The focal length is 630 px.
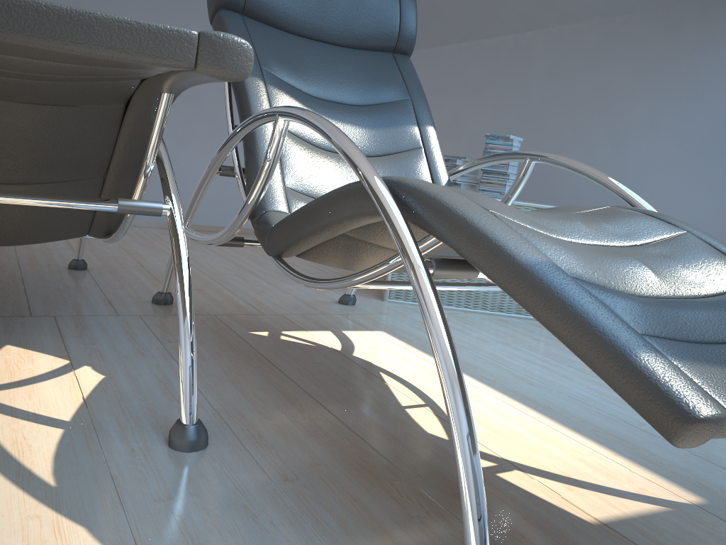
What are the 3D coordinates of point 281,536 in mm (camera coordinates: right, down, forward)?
(-123, 395, 942)

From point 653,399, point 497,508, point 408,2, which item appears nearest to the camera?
point 653,399

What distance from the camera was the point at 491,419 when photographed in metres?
1.53

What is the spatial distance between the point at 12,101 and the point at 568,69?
307cm

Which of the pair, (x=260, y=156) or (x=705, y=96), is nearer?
(x=260, y=156)

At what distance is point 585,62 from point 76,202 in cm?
298

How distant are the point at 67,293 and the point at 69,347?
0.63m

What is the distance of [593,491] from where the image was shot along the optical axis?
122 centimetres

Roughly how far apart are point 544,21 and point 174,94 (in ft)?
9.90

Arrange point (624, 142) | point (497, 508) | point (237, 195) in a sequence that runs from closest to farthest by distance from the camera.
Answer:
point (497, 508) → point (624, 142) → point (237, 195)

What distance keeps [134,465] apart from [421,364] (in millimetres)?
1005

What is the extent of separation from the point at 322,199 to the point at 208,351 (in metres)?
0.71

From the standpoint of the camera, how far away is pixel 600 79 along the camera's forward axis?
332 centimetres

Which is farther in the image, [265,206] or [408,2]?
[408,2]

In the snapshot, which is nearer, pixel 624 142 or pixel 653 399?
pixel 653 399

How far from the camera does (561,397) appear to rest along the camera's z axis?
5.82ft

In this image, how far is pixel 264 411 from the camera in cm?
140

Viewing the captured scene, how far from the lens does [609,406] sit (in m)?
1.75

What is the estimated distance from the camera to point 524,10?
3.61m

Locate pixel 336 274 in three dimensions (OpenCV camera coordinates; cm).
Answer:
(-14, 1, 335)

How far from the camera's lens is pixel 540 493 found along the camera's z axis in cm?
118

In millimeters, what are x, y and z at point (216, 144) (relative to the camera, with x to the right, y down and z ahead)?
(-1020, -892, 4381)

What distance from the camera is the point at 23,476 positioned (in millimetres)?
1013
